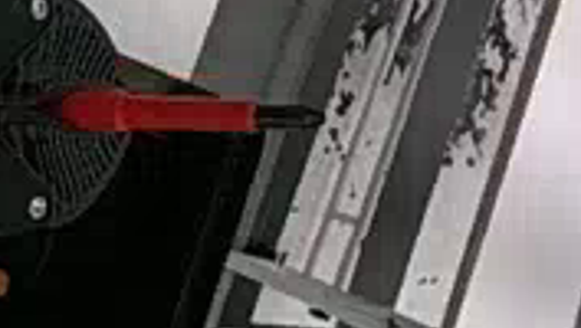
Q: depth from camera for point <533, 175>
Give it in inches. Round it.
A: 45in
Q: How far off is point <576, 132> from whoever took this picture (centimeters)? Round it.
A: 126cm
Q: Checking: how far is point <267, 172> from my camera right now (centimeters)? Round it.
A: 179cm
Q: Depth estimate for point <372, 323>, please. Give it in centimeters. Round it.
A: 134cm
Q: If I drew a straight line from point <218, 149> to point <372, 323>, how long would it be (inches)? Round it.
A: 39in
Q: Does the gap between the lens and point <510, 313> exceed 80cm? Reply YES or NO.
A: YES
